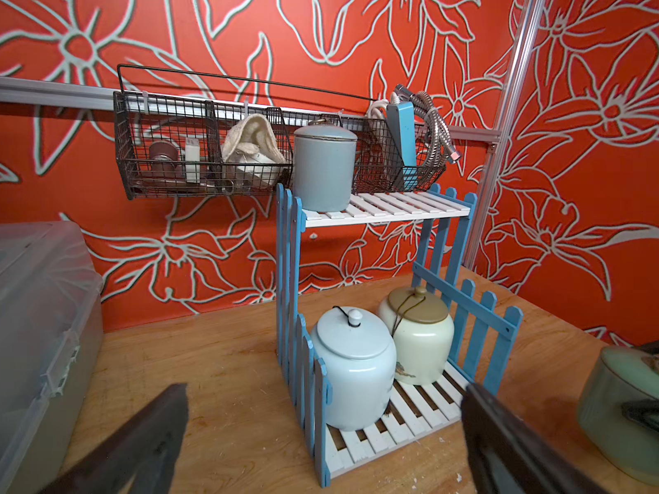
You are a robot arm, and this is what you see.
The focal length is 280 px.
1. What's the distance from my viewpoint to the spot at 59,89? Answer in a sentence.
From the viewpoint of this photo, the spot at 59,89 is 367mm away.
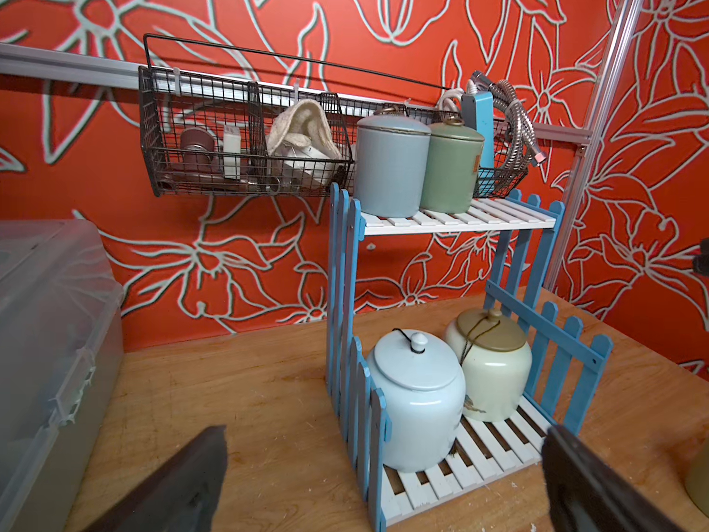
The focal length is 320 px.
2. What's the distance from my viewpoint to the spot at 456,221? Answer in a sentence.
From the viewpoint of this photo, the spot at 456,221 is 353mm away.
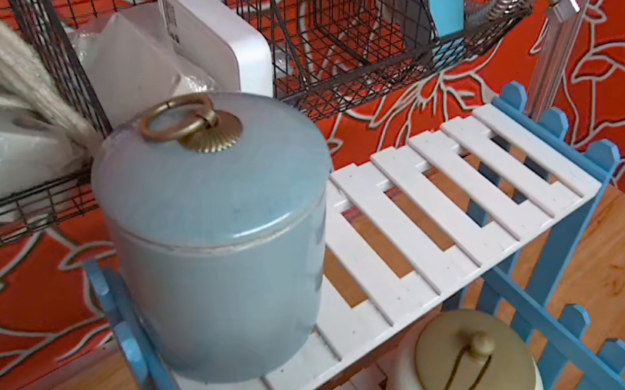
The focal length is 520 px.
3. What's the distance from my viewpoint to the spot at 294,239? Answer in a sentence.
From the viewpoint of this photo, the spot at 294,239 is 176mm away.
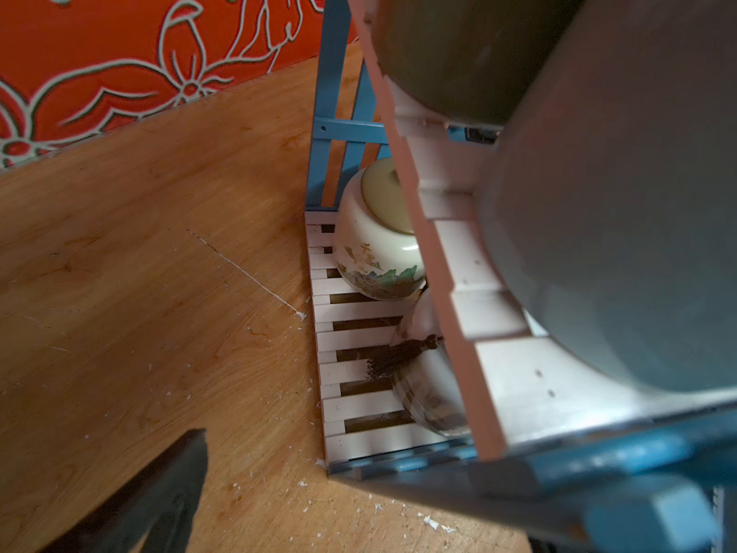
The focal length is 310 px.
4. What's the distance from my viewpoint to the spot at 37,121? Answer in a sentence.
From the viewpoint of this photo, the spot at 37,121 is 349mm away.
